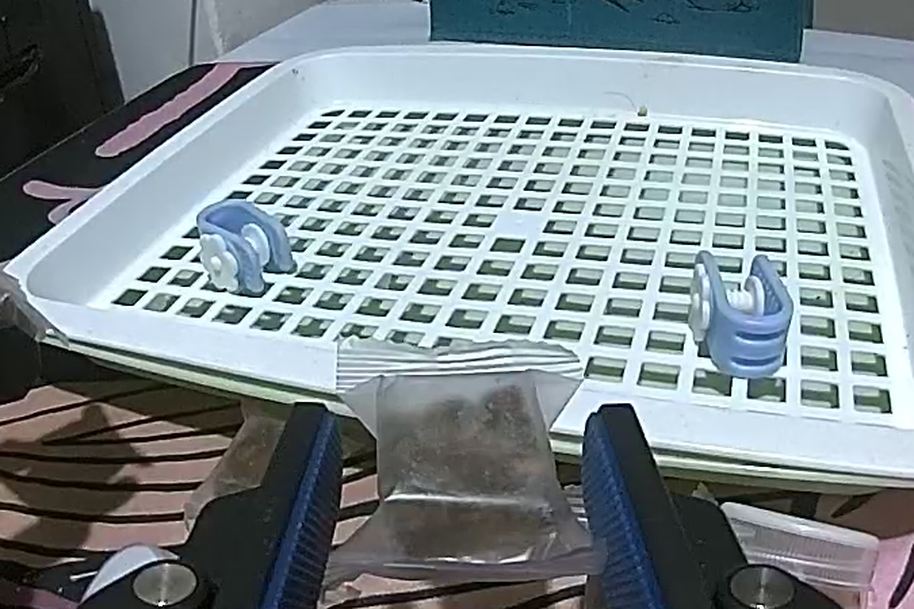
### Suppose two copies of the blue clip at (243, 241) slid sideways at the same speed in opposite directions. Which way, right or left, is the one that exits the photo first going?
left

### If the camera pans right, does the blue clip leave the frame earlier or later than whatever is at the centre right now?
earlier

